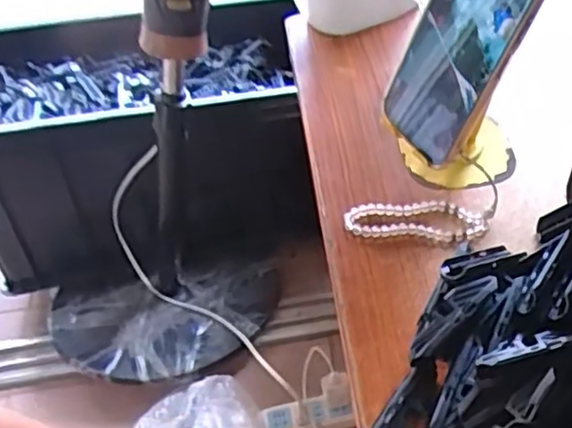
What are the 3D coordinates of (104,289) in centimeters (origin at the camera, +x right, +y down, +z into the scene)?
(-28.7, 12.5, 115.5)

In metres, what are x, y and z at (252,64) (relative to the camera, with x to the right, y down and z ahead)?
(-0.058, -0.288, 1.310)

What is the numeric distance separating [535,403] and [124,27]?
1068 millimetres

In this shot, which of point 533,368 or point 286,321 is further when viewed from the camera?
point 286,321

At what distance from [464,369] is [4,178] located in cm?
87.2

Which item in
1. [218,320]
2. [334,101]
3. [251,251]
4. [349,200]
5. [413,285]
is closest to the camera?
[413,285]

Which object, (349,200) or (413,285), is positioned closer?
(413,285)

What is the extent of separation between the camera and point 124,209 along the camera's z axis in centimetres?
112.7

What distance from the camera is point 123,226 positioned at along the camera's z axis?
115.3 centimetres

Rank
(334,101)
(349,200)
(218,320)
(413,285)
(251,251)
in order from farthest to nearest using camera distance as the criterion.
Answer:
(251,251), (218,320), (334,101), (349,200), (413,285)

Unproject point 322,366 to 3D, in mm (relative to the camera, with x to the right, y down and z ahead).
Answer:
(57, 228, 992)

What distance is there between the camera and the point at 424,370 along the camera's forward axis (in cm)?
37.4

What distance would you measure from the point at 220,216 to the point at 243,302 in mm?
165

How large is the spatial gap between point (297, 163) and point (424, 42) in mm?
648

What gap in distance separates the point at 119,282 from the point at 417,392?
86.8 centimetres

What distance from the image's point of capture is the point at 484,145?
1.732 feet

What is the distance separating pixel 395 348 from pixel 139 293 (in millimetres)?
795

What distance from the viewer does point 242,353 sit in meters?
1.036

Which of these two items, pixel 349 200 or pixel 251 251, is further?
pixel 251 251

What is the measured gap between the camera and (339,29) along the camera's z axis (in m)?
0.701

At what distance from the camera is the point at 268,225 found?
3.956 ft

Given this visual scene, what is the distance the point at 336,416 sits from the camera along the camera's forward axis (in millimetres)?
991

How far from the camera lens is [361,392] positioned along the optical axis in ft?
1.292
